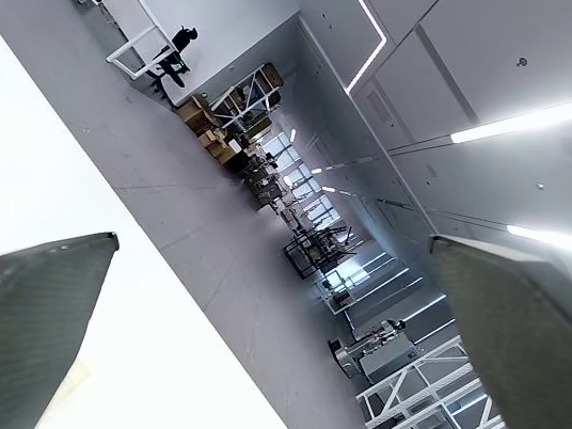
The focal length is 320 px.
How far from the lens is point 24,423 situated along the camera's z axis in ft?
0.191

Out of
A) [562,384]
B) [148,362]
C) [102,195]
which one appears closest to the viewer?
[562,384]

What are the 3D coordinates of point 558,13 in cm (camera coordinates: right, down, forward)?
(156.4, -115.5, 190.0)

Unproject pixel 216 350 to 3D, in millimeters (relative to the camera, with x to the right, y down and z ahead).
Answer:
(-90, 176, 412)

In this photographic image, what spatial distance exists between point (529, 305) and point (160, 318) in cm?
36.3

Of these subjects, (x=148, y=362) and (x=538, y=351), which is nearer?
(x=538, y=351)

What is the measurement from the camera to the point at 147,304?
0.351 meters

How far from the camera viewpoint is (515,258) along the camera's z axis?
65 mm

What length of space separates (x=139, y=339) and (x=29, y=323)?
0.934 ft

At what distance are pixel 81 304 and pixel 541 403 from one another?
0.100m

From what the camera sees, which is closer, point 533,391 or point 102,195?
point 533,391

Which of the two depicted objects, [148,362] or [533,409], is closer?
[533,409]

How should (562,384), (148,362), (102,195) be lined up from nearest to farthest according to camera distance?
(562,384) < (148,362) < (102,195)

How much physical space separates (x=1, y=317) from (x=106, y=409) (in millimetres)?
239

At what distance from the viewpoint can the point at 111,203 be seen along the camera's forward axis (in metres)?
0.402

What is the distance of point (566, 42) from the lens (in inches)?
76.66

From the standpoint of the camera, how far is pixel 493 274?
68 mm

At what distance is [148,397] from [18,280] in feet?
0.906

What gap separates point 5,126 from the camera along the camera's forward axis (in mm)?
320

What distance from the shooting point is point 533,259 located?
0.209 feet

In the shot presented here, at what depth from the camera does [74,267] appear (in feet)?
0.250

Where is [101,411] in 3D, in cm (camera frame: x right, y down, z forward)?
(-13.5, 14.5, 23.1)

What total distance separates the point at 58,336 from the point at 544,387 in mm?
96
